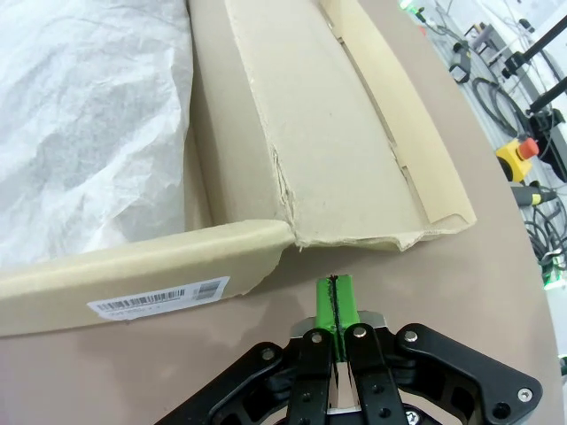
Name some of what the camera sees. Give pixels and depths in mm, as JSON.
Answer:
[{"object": "lid", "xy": [337, 133], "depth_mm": 150}]

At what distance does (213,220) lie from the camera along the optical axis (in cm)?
20.7

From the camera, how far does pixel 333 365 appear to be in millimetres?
97

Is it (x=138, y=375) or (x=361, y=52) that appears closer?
(x=138, y=375)

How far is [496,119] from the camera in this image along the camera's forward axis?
0.682m

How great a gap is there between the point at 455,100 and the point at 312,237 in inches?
15.68

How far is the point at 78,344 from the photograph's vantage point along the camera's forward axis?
0.509ft

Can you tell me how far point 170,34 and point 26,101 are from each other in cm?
10.4

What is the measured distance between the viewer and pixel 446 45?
698 millimetres

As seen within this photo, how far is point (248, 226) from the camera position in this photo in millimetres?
90

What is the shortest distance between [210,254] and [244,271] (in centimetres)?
2.3

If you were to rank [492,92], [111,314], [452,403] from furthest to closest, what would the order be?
[492,92]
[111,314]
[452,403]

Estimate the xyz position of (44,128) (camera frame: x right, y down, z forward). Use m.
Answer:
(-0.106, -0.039, 0.110)

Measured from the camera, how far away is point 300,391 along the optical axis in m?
0.084

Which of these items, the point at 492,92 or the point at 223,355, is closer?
the point at 223,355

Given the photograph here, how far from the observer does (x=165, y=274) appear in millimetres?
82

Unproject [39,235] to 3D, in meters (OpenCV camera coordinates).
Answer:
(-0.102, 0.007, 0.107)

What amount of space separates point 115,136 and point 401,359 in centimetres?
14.9
